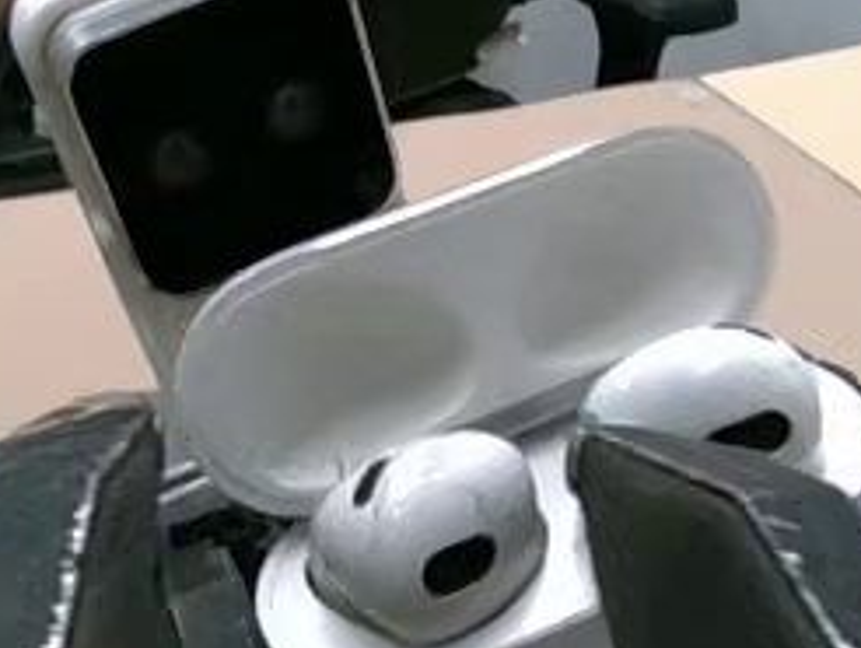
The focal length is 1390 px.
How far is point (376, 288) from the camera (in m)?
0.137
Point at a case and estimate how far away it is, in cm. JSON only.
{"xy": [474, 306], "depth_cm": 14.0}
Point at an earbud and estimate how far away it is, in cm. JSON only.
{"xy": [432, 534], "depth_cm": 11.5}
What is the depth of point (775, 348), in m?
0.125
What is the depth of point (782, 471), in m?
0.080
